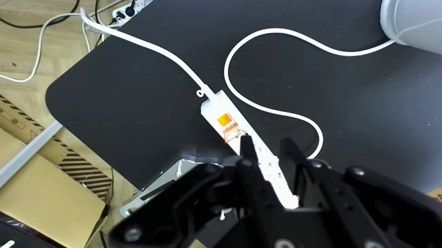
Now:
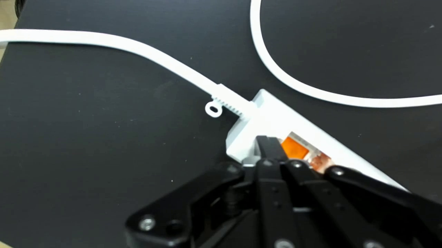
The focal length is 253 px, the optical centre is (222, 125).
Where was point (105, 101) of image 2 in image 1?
[148, 74]
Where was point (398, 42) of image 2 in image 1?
[277, 87]
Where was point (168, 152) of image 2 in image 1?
[170, 105]
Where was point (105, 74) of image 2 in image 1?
[153, 63]
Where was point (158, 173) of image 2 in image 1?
[162, 113]
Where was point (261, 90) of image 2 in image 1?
[221, 90]
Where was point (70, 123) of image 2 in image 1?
[126, 79]
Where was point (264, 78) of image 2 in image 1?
[223, 85]
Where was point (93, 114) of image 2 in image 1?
[140, 78]
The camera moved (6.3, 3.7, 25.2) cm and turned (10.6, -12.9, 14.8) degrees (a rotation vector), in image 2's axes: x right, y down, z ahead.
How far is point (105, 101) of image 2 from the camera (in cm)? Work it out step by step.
Same point in image 1: (148, 74)
Lens distortion: small
Without the rotation = (148, 74) rotated by (-10.6, 12.9, -14.8) degrees = (203, 135)
Parallax in x = 203 - 105 = 98 px
Pixels from centre = 203 - 222 = -19 px
Depth = (focal length * move right - pixels from centre * move ahead) / parallax = (253 * 6.3 - (-19) * 25.2) / 98 = (1593.9 - (-478.8)) / 98 = 2072.7 / 98 = 21.1 cm
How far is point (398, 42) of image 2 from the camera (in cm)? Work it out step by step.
Same point in image 1: (277, 87)
Lens distortion: small
Without the rotation = (277, 87) rotated by (-10.6, 12.9, -14.8) degrees = (332, 112)
Parallax in y = 112 - 42 = 70 px
Pixels from centre = 112 - 125 = -13 px
Depth = (focal length * move down - pixels from centre * move ahead) / parallax = (253 * 3.7 - (-13) * 25.2) / 70 = (936.1 - (-327.6)) / 70 = 1263.7 / 70 = 18.1 cm
